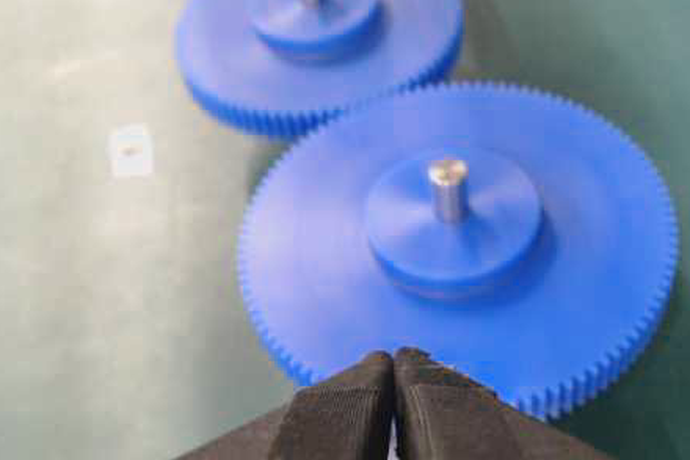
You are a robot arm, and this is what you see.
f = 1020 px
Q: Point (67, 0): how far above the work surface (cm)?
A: 0.0
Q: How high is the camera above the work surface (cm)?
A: 31.1
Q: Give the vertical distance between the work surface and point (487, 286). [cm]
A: 5.4
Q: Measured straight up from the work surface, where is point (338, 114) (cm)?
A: 4.9
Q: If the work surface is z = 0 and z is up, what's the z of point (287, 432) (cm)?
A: 23.0
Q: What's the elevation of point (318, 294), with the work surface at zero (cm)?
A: 5.1
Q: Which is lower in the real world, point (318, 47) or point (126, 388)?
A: point (126, 388)
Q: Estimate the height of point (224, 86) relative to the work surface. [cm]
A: 5.3
